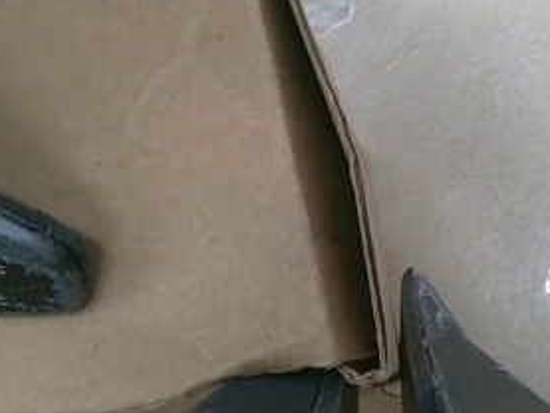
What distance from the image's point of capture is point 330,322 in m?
0.089

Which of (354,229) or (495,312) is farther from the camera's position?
(495,312)

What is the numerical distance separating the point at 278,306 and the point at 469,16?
0.422 ft

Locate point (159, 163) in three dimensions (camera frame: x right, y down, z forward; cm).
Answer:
(-1.3, -0.5, 9.7)

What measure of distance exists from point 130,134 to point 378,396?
0.106 m

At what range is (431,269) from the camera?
0.184 meters

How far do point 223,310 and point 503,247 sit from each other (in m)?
0.104

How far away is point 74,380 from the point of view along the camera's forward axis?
0.318ft

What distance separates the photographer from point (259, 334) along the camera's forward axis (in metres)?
0.091

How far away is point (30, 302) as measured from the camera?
9.7cm

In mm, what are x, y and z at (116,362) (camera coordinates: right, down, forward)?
(-18, 18, 95)

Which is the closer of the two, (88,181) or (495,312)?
(88,181)

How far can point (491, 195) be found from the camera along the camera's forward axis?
18.2 cm

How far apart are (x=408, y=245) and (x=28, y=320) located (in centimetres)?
10.8

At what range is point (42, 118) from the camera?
0.102 meters

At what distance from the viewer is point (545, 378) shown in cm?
16.8

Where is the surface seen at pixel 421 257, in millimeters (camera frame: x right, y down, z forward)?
(35, 12, 185)

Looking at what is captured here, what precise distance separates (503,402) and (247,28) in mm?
54

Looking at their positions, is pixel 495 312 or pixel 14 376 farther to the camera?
pixel 495 312

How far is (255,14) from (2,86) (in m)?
0.034

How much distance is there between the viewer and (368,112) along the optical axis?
0.652ft
